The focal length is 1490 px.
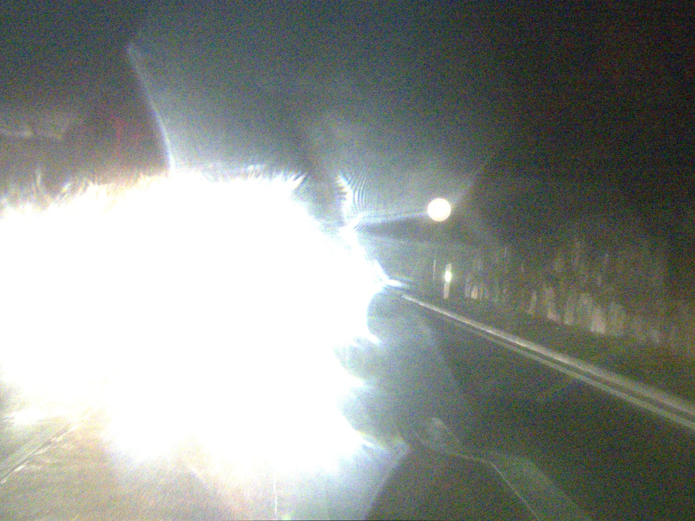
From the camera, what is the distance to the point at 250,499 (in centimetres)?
907

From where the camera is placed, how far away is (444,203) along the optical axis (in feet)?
133

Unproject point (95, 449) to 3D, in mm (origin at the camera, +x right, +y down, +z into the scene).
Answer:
(-1863, 1388, 10992)

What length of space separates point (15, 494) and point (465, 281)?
28043mm

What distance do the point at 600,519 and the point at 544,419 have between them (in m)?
4.87

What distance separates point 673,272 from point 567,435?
6625 millimetres

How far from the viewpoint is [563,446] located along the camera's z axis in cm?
1156

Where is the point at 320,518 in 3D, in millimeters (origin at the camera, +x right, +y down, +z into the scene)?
(-153, 1450, 8428)

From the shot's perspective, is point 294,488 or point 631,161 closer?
point 294,488

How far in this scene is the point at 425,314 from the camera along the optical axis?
40.5 m

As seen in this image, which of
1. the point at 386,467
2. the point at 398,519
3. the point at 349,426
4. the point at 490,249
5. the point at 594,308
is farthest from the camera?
the point at 490,249

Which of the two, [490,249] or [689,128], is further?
[490,249]

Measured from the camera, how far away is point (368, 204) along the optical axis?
4042cm

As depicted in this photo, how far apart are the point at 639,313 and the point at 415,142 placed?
67.5ft

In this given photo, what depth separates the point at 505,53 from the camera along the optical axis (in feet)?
167

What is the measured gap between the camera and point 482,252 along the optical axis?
1589 inches

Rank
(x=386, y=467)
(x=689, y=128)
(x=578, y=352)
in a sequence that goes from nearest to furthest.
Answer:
(x=386, y=467), (x=578, y=352), (x=689, y=128)

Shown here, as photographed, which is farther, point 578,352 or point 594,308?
point 594,308

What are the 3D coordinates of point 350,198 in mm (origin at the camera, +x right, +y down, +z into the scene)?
(90, -1684, 40552)

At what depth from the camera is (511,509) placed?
884 centimetres

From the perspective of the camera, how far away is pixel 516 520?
333 inches

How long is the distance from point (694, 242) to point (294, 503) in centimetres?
1061

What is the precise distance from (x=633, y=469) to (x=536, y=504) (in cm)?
173
